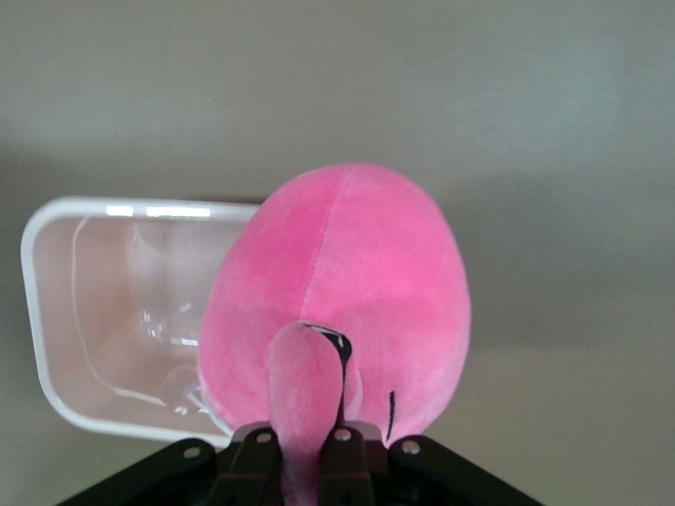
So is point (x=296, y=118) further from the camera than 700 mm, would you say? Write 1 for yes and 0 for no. 0
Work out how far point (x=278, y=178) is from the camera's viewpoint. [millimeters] 476 mm
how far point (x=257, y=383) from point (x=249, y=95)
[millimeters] 382 mm
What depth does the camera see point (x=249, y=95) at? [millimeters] 461 mm
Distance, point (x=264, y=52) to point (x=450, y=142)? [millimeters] 229 mm
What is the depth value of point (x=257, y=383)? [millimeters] 166 mm
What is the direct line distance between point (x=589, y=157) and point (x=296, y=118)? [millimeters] 319 mm
